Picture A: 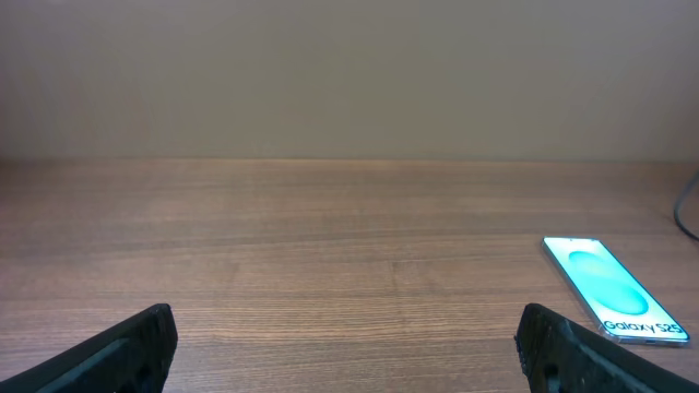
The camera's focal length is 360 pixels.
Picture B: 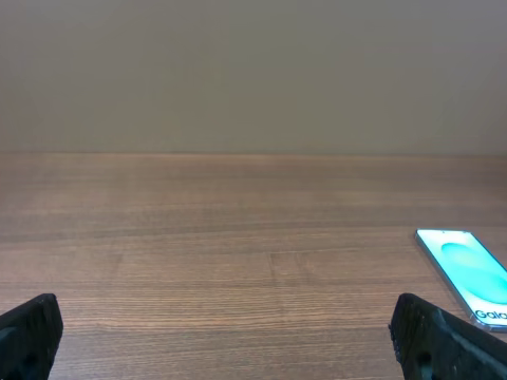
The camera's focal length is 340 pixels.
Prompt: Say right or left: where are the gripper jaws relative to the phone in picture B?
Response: left

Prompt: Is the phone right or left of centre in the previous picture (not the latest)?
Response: right

